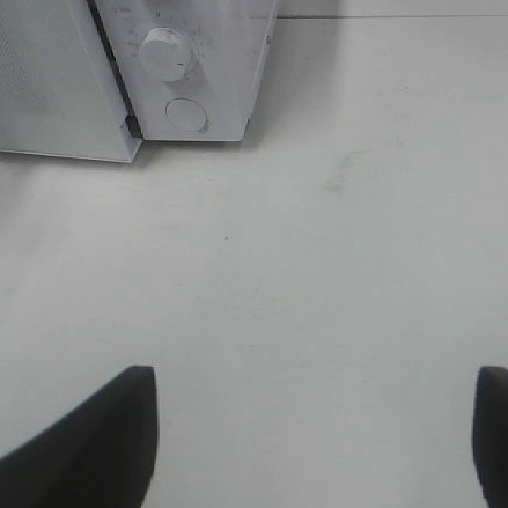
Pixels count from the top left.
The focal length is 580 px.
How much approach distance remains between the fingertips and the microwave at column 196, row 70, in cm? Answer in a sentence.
Measured along the approach axis, the fingertips are short of the microwave by 38.8cm.
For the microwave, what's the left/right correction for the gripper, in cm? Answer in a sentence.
The left/right gap between the gripper fingers and the microwave measures 8.9cm left.
